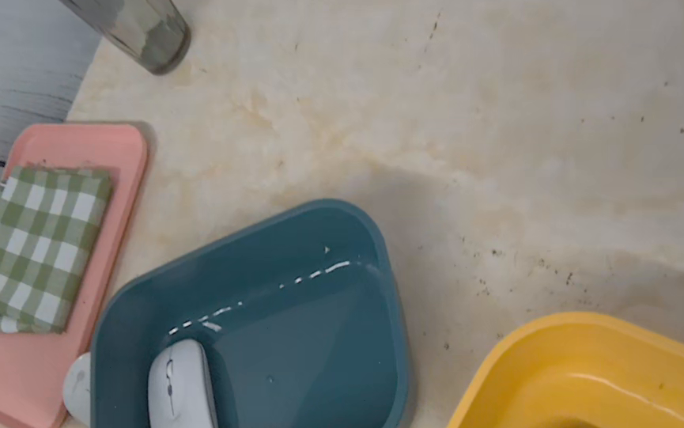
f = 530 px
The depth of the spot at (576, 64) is 0.386 m.
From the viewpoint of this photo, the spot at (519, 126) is 0.386 m away.
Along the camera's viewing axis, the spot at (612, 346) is 0.267 m out.
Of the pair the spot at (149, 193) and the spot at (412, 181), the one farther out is the spot at (149, 193).
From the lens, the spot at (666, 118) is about 0.349 m away.
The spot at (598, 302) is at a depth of 0.320 m.
